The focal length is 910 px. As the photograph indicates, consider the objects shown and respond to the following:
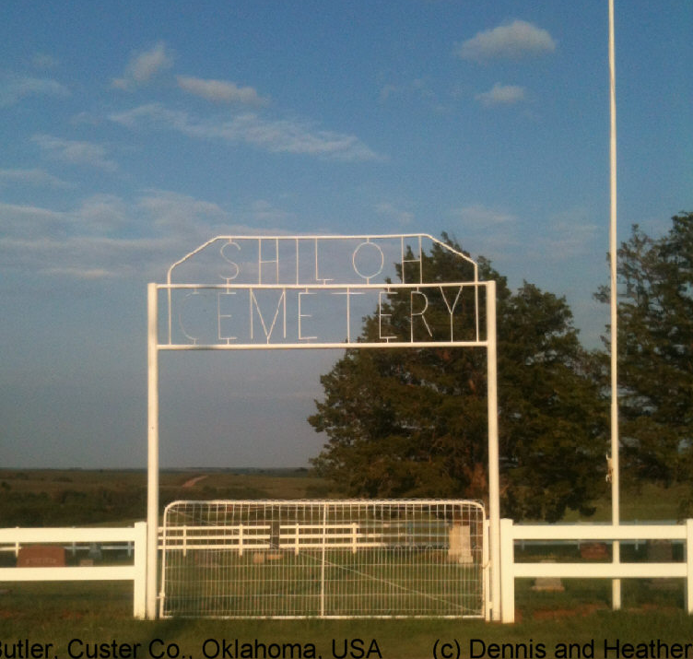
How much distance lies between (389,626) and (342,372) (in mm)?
19449

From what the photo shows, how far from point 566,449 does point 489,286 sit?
1624cm

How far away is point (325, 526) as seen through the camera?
10371 mm

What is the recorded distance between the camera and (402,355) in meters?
28.2

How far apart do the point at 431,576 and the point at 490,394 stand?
7.33 ft

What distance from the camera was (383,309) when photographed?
25718mm

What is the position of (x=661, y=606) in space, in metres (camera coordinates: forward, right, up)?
(11.54, 3.96, -3.49)

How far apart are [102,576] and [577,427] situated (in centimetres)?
1649

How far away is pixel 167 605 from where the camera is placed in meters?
10.8

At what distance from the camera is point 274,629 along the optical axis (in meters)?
9.98

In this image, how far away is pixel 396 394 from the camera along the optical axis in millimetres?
27217

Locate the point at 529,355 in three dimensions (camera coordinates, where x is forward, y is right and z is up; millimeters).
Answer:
(28235, 5643, -796)

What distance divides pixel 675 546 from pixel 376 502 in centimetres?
1914

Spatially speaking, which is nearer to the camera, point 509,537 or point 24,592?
point 509,537

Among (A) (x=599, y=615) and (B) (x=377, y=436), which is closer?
(A) (x=599, y=615)

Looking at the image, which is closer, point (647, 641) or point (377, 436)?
point (647, 641)

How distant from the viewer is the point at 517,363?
27782mm

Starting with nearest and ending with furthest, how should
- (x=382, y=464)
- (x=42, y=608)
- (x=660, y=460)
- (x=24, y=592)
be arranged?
(x=42, y=608)
(x=24, y=592)
(x=660, y=460)
(x=382, y=464)

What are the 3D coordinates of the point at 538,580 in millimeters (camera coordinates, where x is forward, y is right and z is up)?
(14176, 2972, -3877)

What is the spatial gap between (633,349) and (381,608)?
1412 cm

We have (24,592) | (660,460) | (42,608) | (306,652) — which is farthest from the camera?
(660,460)

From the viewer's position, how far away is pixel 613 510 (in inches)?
475

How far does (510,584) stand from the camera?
10.4 m
